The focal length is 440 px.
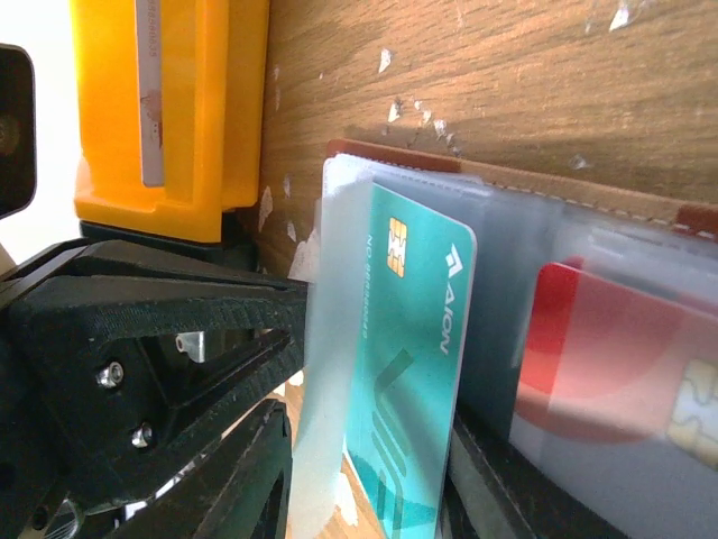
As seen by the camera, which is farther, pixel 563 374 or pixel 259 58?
pixel 259 58

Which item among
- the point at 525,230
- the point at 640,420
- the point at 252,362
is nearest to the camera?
the point at 640,420

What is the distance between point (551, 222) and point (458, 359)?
29 mm

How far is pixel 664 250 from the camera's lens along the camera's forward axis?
0.060m

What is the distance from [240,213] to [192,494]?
0.210 metres

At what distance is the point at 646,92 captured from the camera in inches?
2.46

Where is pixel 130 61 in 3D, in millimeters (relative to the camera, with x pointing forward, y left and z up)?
(280, 148, 135)

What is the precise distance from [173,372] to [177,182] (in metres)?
0.082

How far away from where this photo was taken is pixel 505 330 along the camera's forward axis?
3.33 inches

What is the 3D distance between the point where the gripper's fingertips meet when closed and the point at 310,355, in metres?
0.042

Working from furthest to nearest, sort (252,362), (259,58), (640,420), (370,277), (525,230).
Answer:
(259,58) > (252,362) > (370,277) > (525,230) > (640,420)

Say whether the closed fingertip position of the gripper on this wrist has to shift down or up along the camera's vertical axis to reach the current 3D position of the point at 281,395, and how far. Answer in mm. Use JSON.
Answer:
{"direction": "down", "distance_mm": 28}

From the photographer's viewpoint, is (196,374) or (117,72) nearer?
(196,374)

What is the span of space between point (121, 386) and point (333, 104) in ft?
0.347

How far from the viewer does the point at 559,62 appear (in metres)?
0.074

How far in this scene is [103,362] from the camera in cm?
11.1

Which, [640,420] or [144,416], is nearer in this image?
[640,420]

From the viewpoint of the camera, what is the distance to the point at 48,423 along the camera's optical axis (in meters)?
0.109

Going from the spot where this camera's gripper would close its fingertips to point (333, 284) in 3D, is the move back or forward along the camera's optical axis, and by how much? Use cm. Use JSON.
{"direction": "forward", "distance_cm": 3.4}

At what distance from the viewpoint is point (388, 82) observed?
117 mm

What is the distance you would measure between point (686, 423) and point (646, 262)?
22 millimetres

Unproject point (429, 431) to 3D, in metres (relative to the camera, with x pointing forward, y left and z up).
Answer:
(0.089, -0.014, -0.033)

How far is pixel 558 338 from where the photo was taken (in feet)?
0.234

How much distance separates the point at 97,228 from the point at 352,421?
0.149 meters

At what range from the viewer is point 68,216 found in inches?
21.99

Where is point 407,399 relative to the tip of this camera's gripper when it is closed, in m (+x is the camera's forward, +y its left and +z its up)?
(0.001, -0.010, 0.005)

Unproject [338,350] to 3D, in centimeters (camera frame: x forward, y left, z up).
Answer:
(13.0, 0.7, -2.4)
